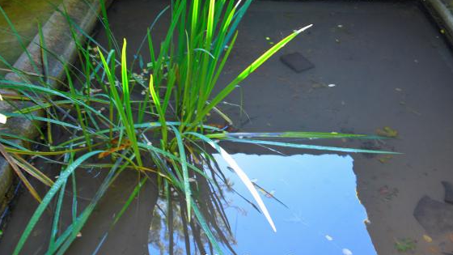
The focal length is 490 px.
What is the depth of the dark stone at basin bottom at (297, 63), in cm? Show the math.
Edge pixels: (280, 57), (314, 66)
Physical size ≈ 19.7 cm
Apparent size = sqrt((314 - 280)^2 + (66 - 57)^2) = 35 px
Distance = focal length * physical size / apparent size = 490 * 19.7 / 35 = 275.8 cm
